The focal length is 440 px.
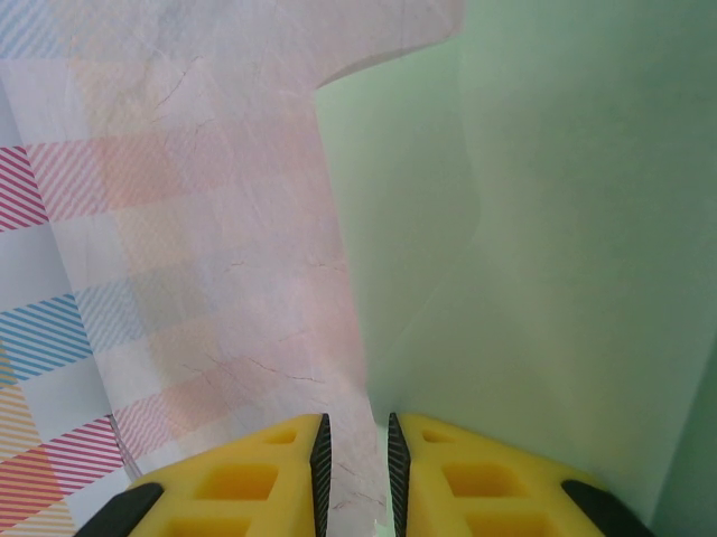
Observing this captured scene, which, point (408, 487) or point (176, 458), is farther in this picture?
point (176, 458)

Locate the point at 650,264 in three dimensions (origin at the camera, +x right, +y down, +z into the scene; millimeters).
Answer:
(34, -1, 50)

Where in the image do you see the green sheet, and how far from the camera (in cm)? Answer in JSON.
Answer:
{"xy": [538, 224], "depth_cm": 5.9}

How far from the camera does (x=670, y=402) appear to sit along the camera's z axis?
0.053 meters

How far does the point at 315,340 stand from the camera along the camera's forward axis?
0.113m

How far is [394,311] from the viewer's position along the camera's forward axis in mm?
87

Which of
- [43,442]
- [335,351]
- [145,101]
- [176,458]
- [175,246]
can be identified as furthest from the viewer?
[43,442]

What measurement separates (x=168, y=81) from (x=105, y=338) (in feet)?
1.080

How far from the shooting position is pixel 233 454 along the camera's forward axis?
0.071 meters

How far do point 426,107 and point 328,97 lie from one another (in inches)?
0.92

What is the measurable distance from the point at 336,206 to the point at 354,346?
3.2 centimetres

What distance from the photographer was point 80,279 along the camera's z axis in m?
0.405

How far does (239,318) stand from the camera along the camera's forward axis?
147 mm

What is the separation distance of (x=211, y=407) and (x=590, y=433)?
177 millimetres

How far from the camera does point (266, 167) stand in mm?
106

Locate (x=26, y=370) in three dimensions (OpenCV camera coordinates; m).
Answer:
(-0.385, 0.119, 0.513)

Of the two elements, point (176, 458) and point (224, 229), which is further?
point (176, 458)

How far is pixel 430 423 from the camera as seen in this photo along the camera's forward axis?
8.2 cm
